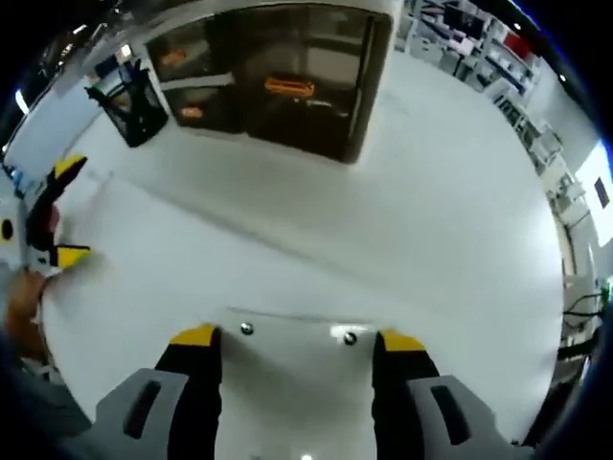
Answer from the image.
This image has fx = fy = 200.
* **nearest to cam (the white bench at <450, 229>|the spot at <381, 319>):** the spot at <381, 319>
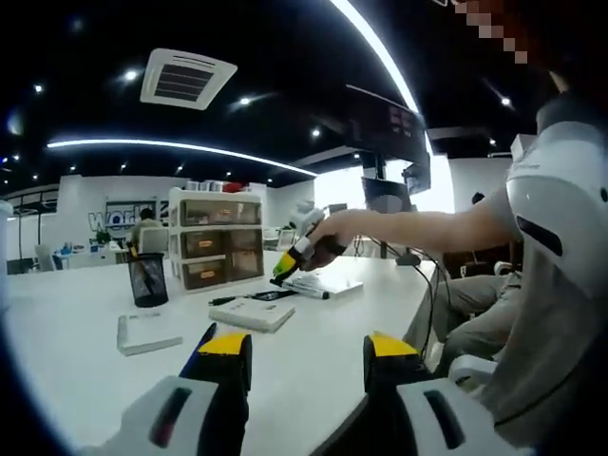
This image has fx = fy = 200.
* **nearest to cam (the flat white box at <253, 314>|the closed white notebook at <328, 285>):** the flat white box
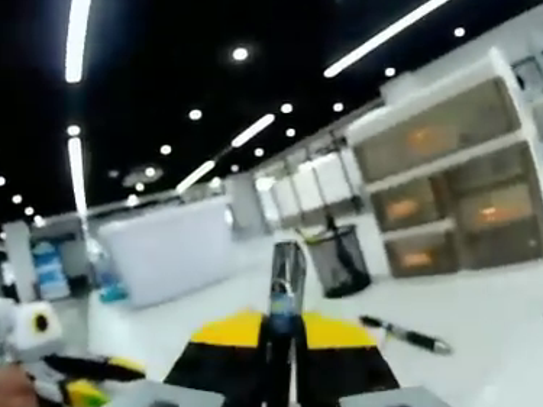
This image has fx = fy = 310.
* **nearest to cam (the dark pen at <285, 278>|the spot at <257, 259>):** the dark pen at <285, 278>
